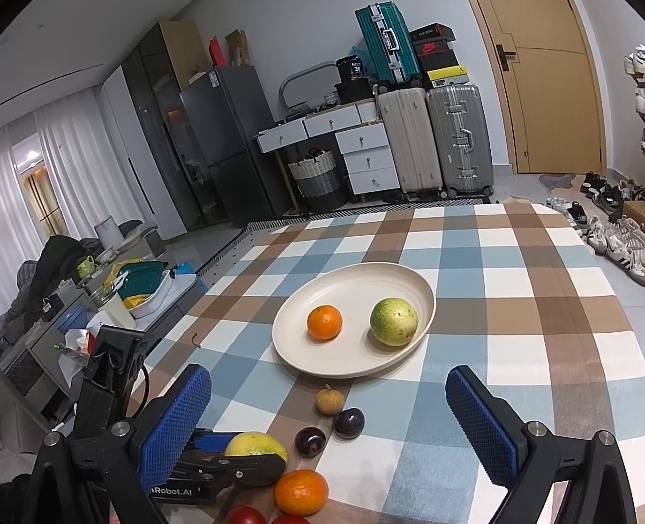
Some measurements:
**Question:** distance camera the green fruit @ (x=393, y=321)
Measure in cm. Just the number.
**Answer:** 28.0

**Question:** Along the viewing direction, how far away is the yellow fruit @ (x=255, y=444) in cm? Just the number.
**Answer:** 18.9

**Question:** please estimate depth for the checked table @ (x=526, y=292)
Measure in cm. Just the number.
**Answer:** 30.2

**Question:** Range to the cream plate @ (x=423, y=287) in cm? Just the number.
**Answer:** 35.0

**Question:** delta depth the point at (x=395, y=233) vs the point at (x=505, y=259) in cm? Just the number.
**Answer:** 18.3

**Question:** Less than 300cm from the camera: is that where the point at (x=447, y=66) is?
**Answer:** Yes.

